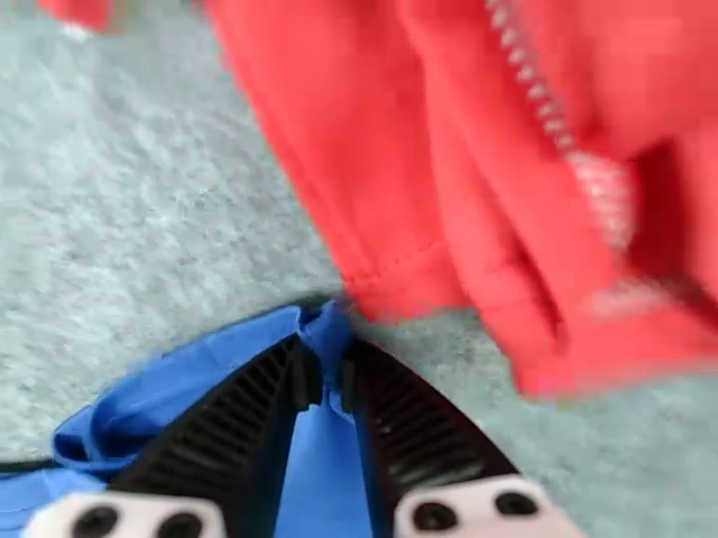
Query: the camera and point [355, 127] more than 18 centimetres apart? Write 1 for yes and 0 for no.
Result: 0
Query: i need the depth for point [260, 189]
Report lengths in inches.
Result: 4
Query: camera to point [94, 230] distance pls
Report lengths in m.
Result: 0.12
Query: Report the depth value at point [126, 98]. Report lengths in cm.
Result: 10
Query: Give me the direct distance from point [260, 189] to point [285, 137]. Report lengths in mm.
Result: 21
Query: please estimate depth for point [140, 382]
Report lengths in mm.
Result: 147
